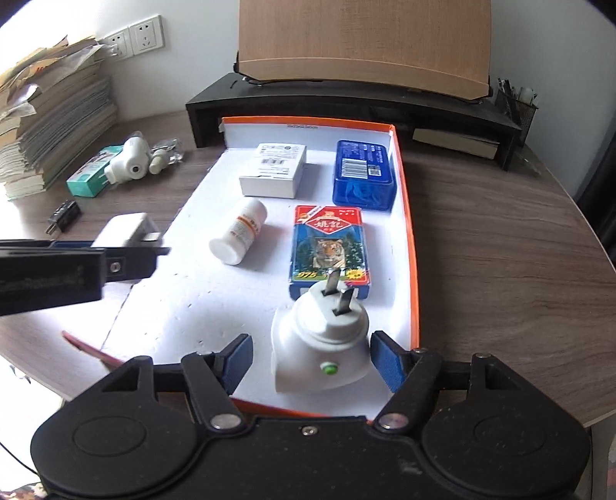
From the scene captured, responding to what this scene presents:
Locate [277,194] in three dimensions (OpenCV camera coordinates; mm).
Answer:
(-33, -79, 292)

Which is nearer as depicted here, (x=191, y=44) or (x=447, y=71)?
(x=447, y=71)

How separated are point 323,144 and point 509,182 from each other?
280mm

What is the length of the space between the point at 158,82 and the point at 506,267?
28.71 inches

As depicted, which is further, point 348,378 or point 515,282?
point 515,282

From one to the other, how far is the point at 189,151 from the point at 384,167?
0.295 meters

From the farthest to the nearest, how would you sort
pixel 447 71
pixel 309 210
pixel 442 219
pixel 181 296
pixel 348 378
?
pixel 447 71, pixel 442 219, pixel 309 210, pixel 181 296, pixel 348 378

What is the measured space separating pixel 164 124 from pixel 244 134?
0.270 metres

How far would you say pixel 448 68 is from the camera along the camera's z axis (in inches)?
12.47

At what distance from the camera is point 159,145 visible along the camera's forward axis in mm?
358

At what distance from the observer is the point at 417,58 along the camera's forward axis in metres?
0.317

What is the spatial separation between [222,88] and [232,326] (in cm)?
37.8

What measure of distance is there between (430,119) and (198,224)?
342 mm

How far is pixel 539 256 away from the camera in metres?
0.247

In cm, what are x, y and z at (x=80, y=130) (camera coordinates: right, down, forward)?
(-50.2, -30.7, 42.6)

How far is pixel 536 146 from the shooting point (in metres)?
0.491

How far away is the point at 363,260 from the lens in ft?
0.714

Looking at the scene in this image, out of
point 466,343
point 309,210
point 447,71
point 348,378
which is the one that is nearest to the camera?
point 348,378

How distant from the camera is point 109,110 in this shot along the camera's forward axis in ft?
1.645

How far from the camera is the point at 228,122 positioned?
348mm

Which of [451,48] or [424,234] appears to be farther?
[451,48]

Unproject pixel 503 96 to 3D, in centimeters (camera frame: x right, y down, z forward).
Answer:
(38.4, -34.3, 39.1)

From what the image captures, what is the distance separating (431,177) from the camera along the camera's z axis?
330mm
